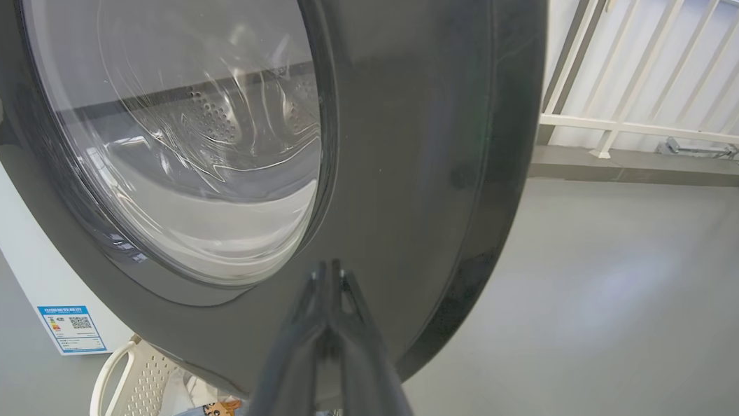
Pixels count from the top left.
### Estimate the distance between the camera and point column 141, row 378. A rough figure will do.
0.41 meters

### the depth at the floor at column 590, row 316? A rough figure will do.
0.79 meters

### How far is point column 712, row 288 from where the picture was taken? A rough figure will do.
0.96 meters

### Work out how far point column 703, row 286 is from the camera's viewpoint. A rough figure will do.
0.96 meters

### How much distance lies between the floor at column 590, row 316 and point column 703, row 286, point to point? A rough figure will do.
0.44 meters

### How distant is point column 94, row 395 from point column 141, row 378? A rough figure will do.
0.09 meters

### Compute the depth of point column 704, row 136 in camera coordinates. A rough figure will do.
1.71 meters

